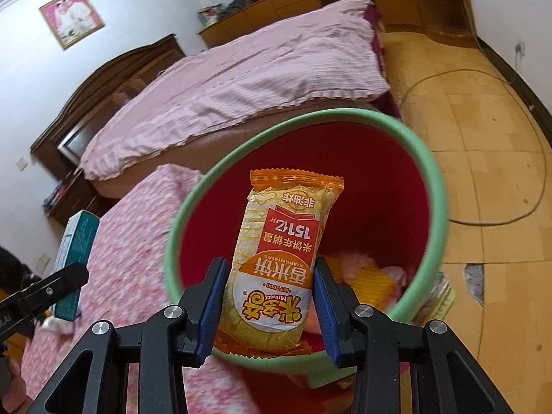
Tell me the distance between the bin near (390, 213) and the orange snack bag near (268, 292).
Answer:
Straight line: 0.224 m.
At what distance from the camera does the orange snack bag appear?
Answer:
The orange snack bag sits about 0.101 m away.
To pick up the orange snack bag, how wide is it across?
Answer:
I'd estimate 0.035 m.
